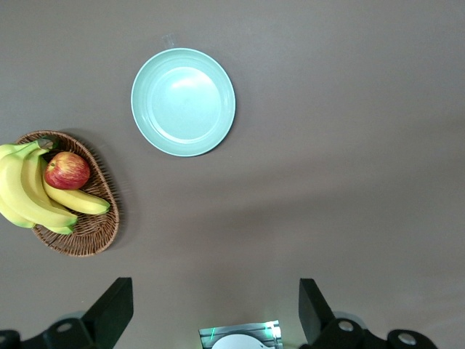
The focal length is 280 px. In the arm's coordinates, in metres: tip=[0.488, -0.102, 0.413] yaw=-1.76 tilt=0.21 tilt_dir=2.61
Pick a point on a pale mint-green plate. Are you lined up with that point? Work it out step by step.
Pale mint-green plate: pixel (183, 101)
Going straight down, the gripper lands at: (243, 150)
Offset right in the image: about -0.114 m
Offset up in the image: about 0.097 m
Image right, in the arm's axes = (cos(yaw), sin(yaw)) = (cos(-1.76), sin(-1.76)) = (-0.188, -0.982)
Image up, in the arm's axes = (-sin(yaw), cos(yaw)) = (0.982, -0.188)
Move = offset right * image right + offset up * image up = -0.114 * (-0.188, -0.982) + 0.097 * (0.982, -0.188) = (0.117, 0.094) m
Target = tip + move = (0.488, -0.102) + (0.117, 0.094) = (0.605, -0.008) m
Length of the move = sqrt(0.117^2 + 0.094^2) = 0.150 m
Lined up (within 0.02 m)? 0.150 >= 0.02, so no
